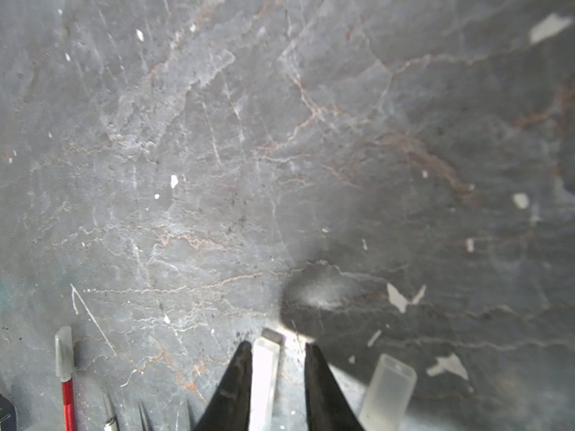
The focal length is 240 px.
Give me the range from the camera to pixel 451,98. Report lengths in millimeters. Roughly 70 mm.
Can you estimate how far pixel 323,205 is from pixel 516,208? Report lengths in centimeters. ~5.4 cm
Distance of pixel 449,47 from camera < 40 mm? no
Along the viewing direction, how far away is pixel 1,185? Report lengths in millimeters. About 231 mm.
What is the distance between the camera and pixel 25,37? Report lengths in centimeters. 16.9 cm or so.
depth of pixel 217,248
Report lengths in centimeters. The camera is 11.6 cm from pixel 217,248.
